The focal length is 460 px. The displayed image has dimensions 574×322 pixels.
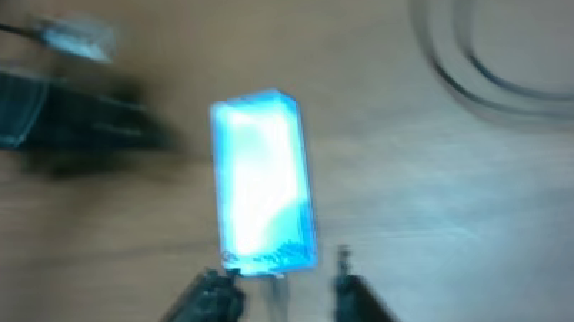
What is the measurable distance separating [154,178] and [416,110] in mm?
263

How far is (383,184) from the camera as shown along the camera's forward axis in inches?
15.46

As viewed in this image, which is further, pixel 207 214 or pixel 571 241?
pixel 207 214

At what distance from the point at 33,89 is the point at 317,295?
27.5cm

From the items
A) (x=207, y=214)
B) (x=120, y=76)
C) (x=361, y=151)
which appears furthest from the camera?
(x=120, y=76)

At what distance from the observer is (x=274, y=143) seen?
42.9 centimetres

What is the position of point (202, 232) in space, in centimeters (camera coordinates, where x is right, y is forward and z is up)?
(-7.9, 43.7, -6.6)

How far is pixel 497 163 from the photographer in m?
0.367

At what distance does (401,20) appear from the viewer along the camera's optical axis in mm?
425

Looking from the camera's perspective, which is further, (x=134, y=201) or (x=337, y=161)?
(x=134, y=201)

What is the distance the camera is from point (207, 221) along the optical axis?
1.437 ft

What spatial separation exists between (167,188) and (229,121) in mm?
90

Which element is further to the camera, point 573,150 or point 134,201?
point 134,201

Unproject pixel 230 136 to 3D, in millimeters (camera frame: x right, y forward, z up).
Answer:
(-54, 448, 25)

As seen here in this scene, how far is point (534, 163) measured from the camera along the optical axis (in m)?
0.358

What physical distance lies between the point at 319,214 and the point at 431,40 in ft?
0.611

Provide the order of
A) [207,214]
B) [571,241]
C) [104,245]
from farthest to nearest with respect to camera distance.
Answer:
[104,245], [207,214], [571,241]

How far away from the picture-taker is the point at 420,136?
0.393 meters

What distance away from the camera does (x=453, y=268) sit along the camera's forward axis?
35.9 cm

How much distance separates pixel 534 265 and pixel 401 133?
142 mm

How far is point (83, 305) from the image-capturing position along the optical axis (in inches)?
18.07

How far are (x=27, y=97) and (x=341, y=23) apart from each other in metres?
0.281

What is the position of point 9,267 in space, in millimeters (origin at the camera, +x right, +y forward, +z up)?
(-295, 501, -112)
